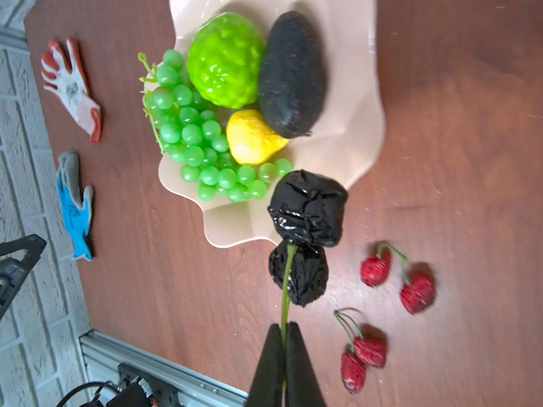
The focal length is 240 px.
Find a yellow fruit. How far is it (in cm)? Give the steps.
Position in the image: (255, 142)
Edge pixels: (229, 119), (269, 157)
Span in the image = sqrt((269 - 229)^2 + (157 - 119)^2) = 55 px
Actual span: about 5.1 cm
Depth = focal length * actual span / span in the image = 240 * 5.1 / 55 = 22.3 cm
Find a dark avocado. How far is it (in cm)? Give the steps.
Position in the image: (291, 74)
Edge pixels: (259, 75), (325, 75)
Span in the image = 325 - 259 = 66 px
Actual span: about 5.5 cm
Depth = focal length * actual span / span in the image = 240 * 5.5 / 66 = 20.0 cm
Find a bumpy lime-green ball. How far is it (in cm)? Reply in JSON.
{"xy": [229, 45], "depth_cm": 20.0}
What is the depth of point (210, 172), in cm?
24.2
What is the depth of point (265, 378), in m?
0.066
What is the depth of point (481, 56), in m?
0.179
